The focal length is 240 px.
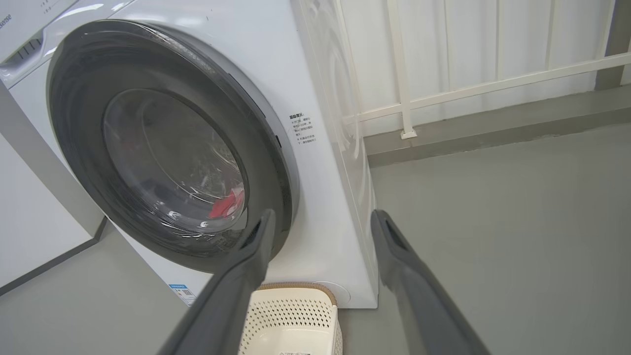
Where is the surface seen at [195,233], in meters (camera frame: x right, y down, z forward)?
(-0.275, 0.083, 0.554)

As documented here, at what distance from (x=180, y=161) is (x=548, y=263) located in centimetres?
91.1

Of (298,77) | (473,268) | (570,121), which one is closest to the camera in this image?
(298,77)

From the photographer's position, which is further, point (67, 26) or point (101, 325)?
point (101, 325)

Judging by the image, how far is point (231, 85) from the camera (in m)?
0.302

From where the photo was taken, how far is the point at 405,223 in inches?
33.25

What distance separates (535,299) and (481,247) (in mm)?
178

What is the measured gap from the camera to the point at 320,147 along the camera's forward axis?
38.0 centimetres

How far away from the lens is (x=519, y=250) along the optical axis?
61.6 cm

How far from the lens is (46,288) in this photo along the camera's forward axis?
1.281 metres

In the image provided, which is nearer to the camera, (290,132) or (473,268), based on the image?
(290,132)

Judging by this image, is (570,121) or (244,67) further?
(570,121)

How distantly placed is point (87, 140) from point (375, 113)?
46.92 inches

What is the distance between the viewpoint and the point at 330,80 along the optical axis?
0.441 metres

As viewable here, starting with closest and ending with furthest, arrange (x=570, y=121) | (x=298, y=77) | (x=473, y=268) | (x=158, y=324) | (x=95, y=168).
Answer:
(x=298, y=77), (x=95, y=168), (x=473, y=268), (x=158, y=324), (x=570, y=121)

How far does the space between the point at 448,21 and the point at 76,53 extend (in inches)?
52.35

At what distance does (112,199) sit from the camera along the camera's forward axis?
0.518 meters

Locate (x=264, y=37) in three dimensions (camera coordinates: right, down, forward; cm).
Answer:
(-6.5, -21.0, 31.1)

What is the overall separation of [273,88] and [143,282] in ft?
3.635

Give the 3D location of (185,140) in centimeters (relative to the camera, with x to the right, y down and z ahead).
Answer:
(-27.4, -12.2, 50.9)

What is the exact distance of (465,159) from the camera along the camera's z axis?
107.1cm

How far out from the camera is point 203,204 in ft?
1.944

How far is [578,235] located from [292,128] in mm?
783
